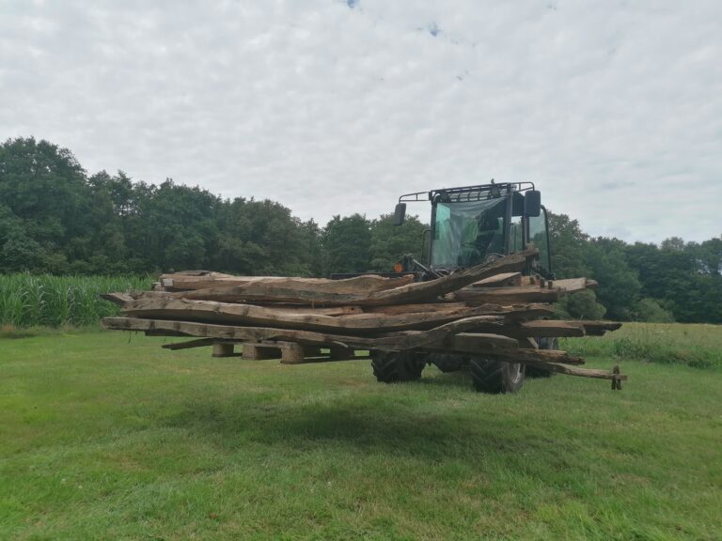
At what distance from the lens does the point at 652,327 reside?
69.1 ft

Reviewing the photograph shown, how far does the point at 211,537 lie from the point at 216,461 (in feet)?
4.43

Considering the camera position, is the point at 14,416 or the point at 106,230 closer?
the point at 14,416

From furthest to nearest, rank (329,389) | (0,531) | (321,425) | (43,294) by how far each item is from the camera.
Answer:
(43,294) > (329,389) > (321,425) > (0,531)

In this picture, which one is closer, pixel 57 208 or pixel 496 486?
pixel 496 486

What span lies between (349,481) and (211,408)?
3088mm

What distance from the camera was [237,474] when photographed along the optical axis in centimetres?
388

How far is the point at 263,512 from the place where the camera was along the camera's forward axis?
10.6 ft

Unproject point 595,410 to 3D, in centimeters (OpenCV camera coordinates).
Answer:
(291, 175, 631)

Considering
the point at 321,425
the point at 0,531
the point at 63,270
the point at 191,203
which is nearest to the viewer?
the point at 0,531

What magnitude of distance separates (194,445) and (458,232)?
514 cm

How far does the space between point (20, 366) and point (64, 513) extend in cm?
764

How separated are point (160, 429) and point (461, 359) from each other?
4087 millimetres

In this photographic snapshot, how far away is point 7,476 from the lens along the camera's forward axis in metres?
3.84

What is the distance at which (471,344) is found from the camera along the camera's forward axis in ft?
13.2

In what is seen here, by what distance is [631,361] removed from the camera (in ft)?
39.8

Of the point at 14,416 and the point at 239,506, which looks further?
the point at 14,416

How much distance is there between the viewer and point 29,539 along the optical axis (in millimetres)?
2883

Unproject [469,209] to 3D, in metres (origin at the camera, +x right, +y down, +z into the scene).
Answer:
(1.74, -0.97, 8.16)

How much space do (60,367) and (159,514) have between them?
7.50m

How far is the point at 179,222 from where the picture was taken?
5188cm

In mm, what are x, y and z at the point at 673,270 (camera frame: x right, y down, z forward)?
(43437, 65, 70562)

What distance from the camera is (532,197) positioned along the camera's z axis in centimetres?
721
